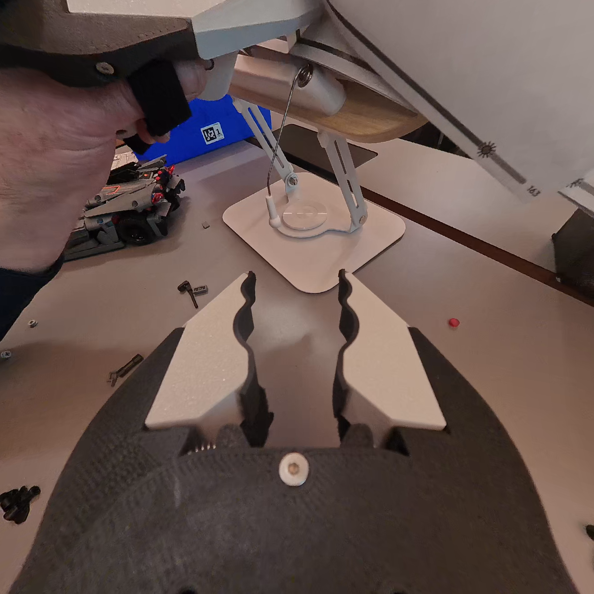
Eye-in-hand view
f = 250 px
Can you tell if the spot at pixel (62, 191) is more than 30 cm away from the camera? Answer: no
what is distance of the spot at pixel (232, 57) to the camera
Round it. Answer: 13 cm
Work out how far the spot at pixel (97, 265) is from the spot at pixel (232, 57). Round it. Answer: 34 cm
